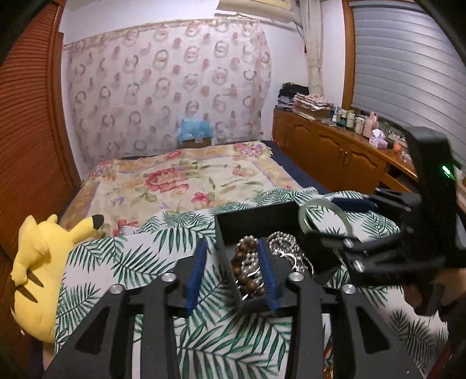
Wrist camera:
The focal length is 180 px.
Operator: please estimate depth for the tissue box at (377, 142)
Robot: 94.0cm
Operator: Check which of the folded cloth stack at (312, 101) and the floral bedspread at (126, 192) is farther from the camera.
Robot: The folded cloth stack
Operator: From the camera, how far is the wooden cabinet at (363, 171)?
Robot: 106.6cm
